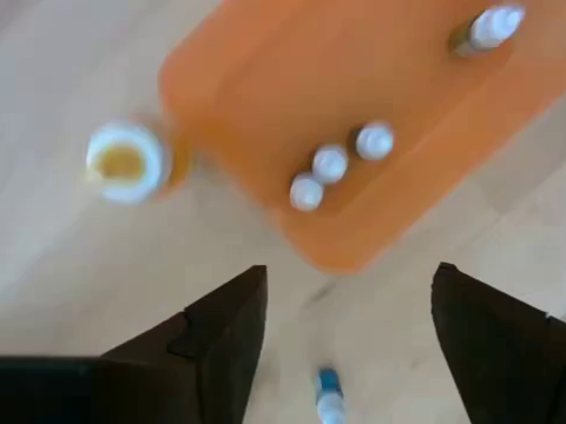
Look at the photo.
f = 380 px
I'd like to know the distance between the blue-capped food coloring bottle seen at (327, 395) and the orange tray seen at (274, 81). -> I'd say 19.7 cm.
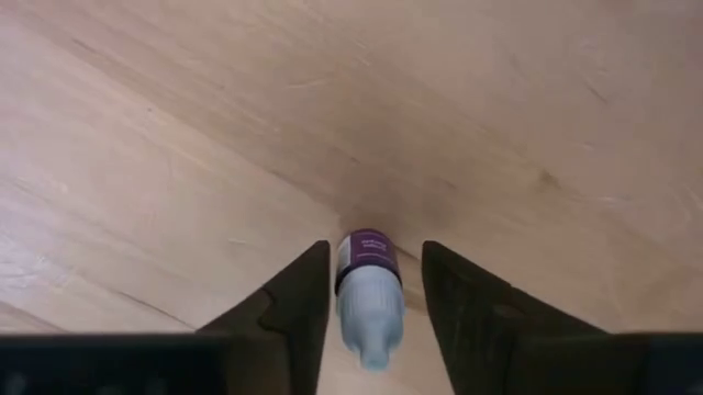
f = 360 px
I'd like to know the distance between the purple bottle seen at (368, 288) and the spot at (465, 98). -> I'd say 6.0 cm.
